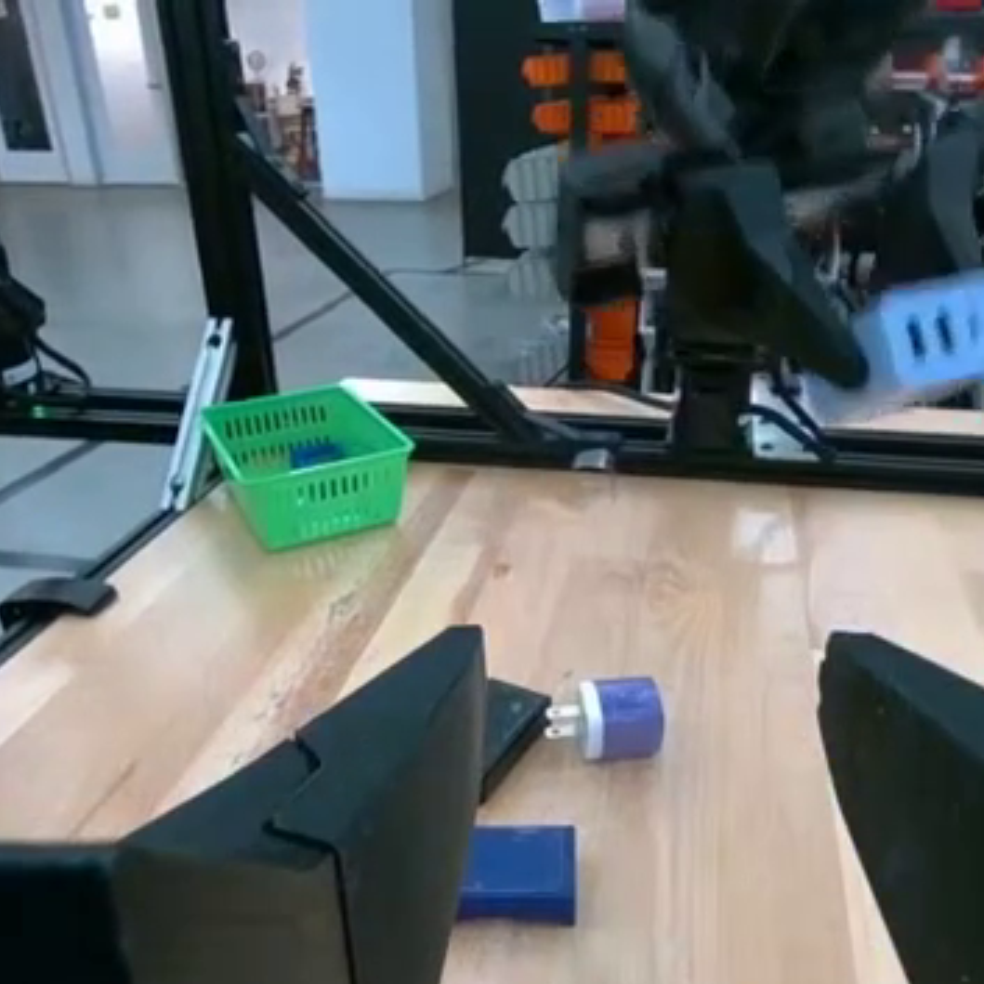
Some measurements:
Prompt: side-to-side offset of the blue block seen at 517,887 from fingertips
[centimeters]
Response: 2.7 cm to the left or so.

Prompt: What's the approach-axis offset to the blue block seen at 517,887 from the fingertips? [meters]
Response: 0.157 m from the fingertips.

